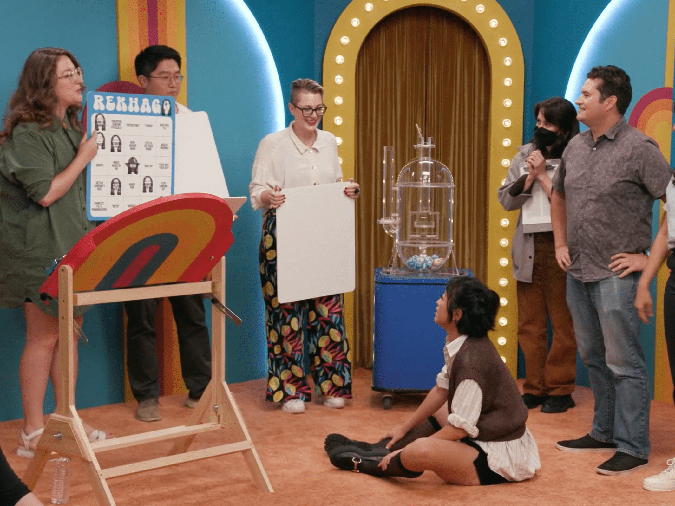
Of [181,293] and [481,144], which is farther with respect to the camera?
[481,144]

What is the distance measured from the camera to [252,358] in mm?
4723

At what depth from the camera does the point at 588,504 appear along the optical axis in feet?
9.49

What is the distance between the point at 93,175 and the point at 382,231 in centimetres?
213

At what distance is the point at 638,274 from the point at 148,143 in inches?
75.0

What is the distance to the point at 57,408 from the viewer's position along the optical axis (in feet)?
9.29

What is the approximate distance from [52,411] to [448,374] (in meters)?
2.03

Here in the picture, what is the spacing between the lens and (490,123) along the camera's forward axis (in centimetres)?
474

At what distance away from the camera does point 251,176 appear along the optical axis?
4633 millimetres

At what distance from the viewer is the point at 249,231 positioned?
463 centimetres

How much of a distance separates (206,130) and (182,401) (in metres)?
1.44

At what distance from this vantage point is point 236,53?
4507 mm

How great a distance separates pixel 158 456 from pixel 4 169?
4.12ft

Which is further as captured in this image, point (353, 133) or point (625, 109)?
point (353, 133)

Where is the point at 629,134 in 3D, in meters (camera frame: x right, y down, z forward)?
(1.09, -0.44, 3.19)

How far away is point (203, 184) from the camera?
3611 mm

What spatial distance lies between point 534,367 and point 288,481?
5.26 feet

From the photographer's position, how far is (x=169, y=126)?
128 inches

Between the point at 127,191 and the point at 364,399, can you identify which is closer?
the point at 127,191

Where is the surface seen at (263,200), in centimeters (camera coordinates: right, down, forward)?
(-35, -24, 405)

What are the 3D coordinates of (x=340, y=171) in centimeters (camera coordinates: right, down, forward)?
(2, -40, 427)
